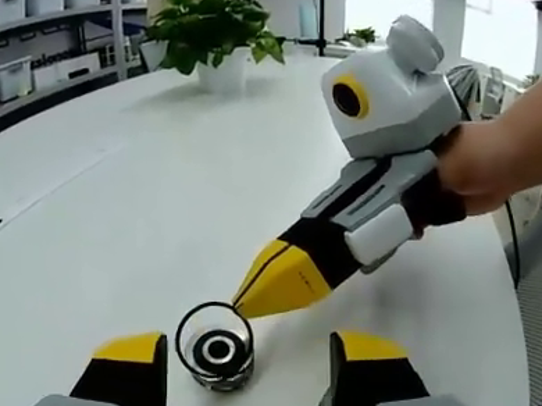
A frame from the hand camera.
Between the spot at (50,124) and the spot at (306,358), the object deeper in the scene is the spot at (50,124).
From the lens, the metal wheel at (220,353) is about 15 cm away.
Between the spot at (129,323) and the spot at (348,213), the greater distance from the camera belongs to the spot at (129,323).
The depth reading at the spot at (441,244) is 27 cm.
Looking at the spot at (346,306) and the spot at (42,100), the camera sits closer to the spot at (346,306).
